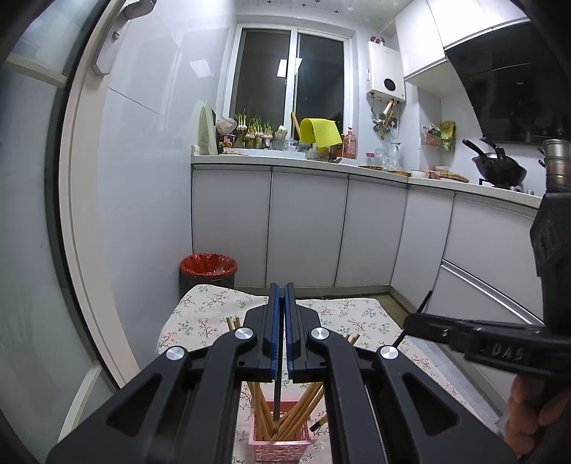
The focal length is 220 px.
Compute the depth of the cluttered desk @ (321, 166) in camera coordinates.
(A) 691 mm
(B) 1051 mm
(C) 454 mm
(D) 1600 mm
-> B
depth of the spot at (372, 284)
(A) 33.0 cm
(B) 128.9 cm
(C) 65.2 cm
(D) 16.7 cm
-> B
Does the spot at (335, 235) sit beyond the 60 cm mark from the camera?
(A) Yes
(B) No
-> A
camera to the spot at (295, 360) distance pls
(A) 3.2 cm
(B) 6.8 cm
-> B
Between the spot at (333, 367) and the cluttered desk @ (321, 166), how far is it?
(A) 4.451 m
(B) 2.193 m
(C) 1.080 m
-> C
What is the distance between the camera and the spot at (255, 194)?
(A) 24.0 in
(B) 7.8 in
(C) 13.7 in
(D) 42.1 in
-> D
